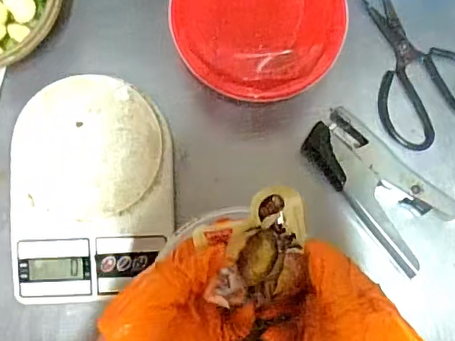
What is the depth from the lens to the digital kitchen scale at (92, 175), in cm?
50.3
